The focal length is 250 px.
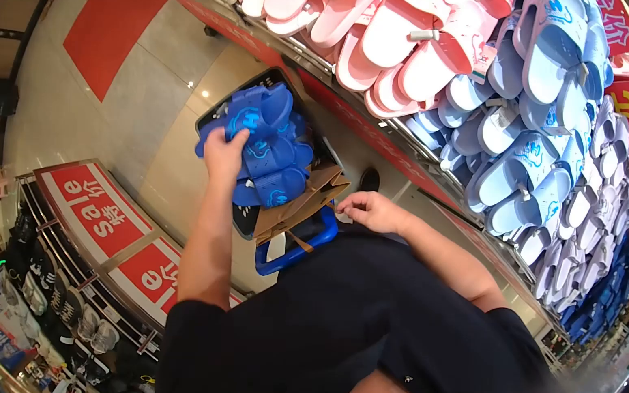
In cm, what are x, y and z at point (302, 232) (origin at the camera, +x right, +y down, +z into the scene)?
(-3.1, 9.4, 63.9)

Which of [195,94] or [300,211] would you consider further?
[195,94]

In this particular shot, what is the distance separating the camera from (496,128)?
1.242 feet

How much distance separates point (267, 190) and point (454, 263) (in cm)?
51.7

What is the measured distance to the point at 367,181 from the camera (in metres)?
1.35

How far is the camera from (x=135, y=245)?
1.09 metres

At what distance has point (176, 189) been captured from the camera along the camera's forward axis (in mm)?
1466

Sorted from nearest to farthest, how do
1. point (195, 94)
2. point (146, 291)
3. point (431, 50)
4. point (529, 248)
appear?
point (431, 50)
point (529, 248)
point (146, 291)
point (195, 94)

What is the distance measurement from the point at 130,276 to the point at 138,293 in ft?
0.44

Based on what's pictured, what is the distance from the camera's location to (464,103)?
0.38 meters

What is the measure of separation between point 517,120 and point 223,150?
59.6cm

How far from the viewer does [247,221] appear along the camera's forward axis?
837 mm

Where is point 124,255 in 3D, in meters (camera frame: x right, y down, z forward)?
(-0.964, 0.319, 0.973)

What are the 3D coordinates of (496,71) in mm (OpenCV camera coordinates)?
(326, -216, 315)

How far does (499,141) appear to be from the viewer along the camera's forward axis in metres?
0.38

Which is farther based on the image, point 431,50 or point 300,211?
point 300,211

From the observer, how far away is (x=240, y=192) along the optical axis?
76.0 centimetres

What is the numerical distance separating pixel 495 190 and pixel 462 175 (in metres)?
0.20

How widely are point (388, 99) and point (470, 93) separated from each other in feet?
0.54

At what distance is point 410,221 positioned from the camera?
16.98 inches

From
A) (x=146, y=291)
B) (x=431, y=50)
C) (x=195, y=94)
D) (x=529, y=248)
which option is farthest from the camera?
(x=195, y=94)

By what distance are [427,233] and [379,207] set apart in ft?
0.34
